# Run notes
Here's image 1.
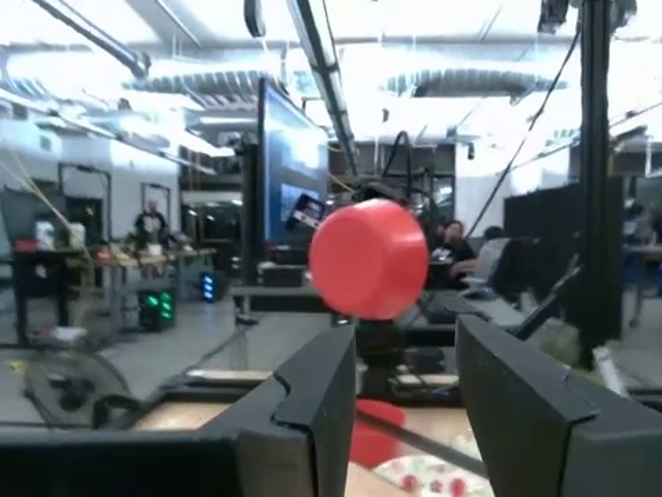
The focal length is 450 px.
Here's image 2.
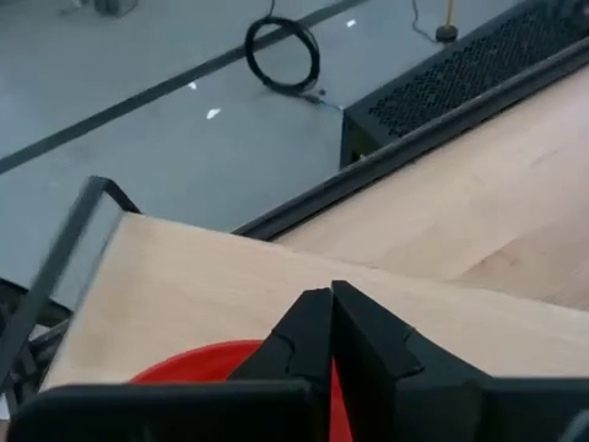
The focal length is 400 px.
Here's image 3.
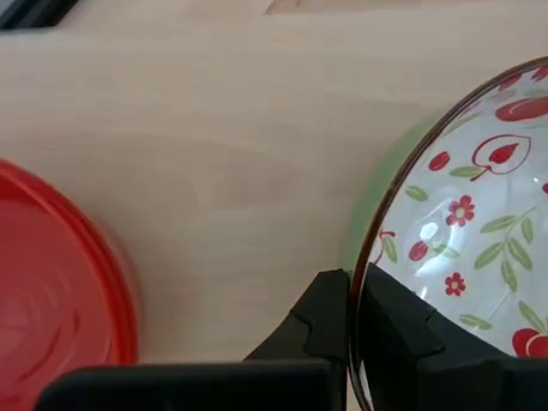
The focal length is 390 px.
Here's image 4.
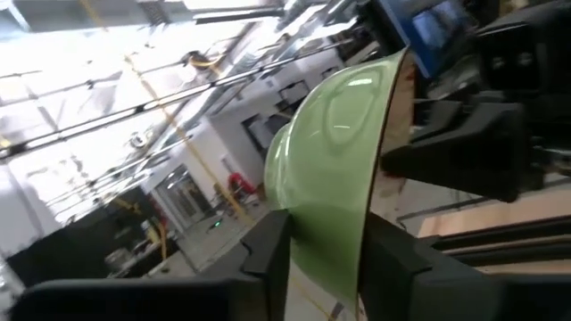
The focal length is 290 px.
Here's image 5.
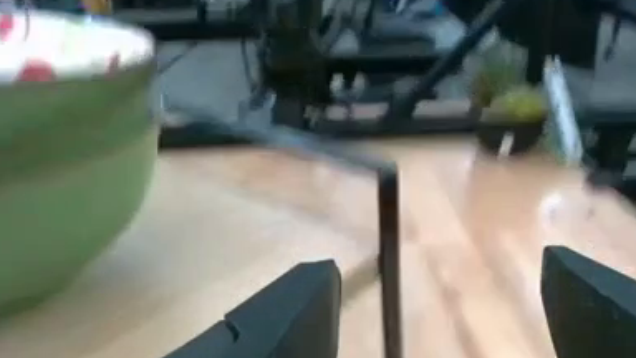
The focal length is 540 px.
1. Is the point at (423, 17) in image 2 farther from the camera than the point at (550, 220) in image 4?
Yes.
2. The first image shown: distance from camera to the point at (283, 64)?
4.50 metres.
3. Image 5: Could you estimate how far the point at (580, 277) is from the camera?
0.08 metres.
